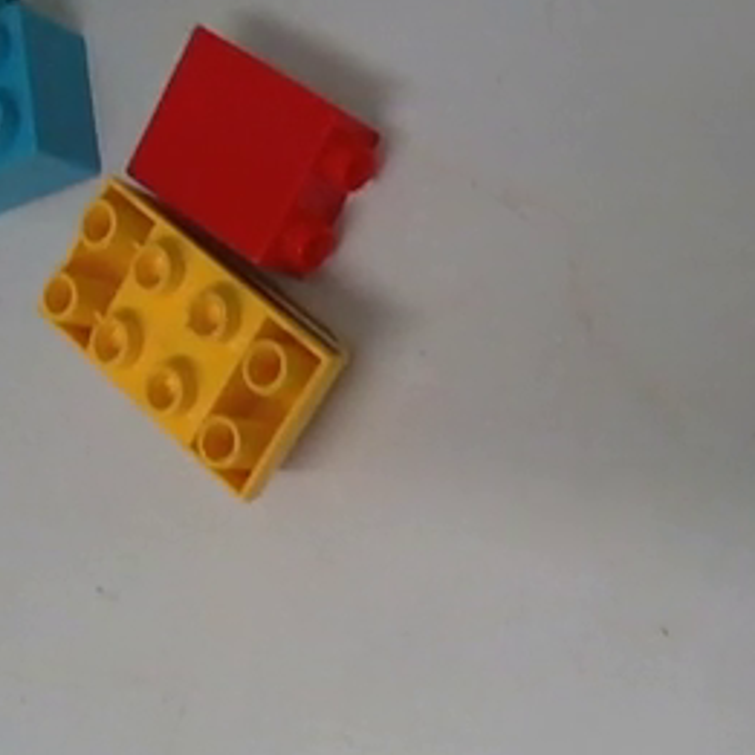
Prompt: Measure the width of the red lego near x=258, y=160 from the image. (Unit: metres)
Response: 0.040

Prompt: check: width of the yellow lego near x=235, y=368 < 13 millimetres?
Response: Nope

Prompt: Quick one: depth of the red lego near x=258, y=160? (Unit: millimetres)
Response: 206

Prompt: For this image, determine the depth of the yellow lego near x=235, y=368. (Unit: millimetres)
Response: 206

